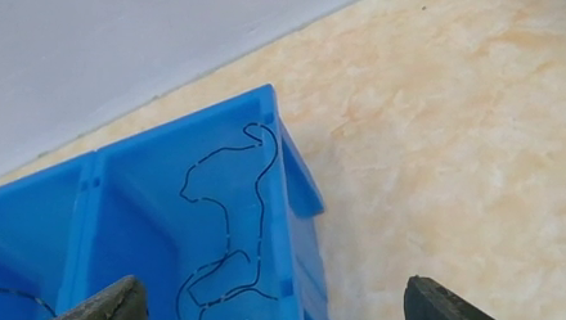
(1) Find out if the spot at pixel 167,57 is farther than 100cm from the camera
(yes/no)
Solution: No.
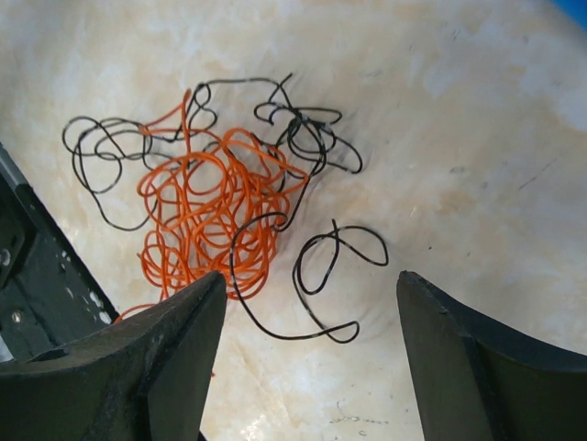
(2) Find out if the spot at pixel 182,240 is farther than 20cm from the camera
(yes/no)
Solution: Yes.
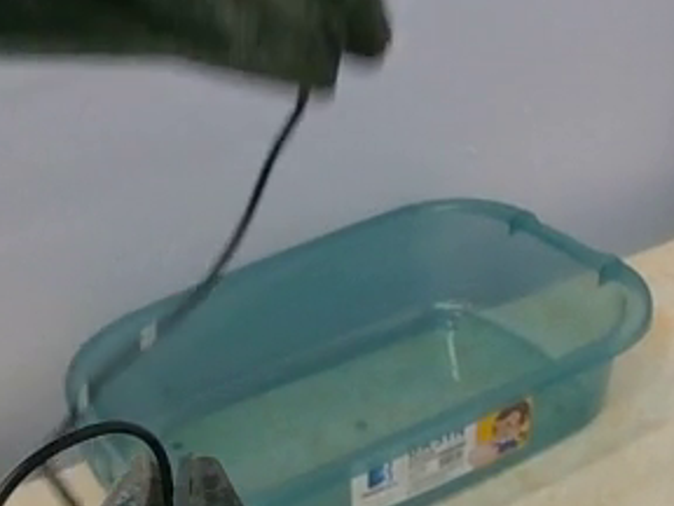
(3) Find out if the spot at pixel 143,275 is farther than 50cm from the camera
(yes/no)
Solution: Yes.
